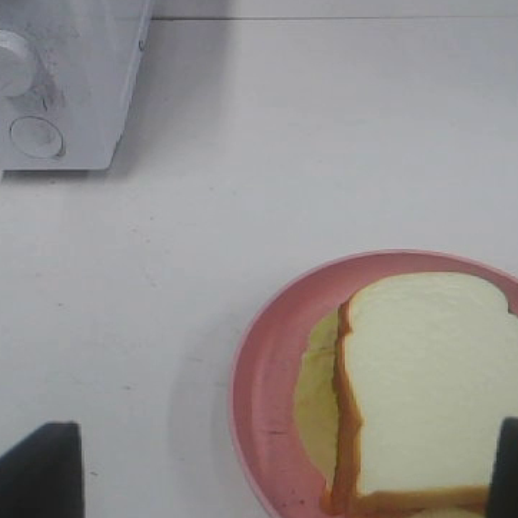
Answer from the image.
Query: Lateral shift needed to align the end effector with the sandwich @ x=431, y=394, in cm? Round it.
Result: right 8 centimeters
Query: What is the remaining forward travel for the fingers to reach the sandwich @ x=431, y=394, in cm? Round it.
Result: about 21 centimeters
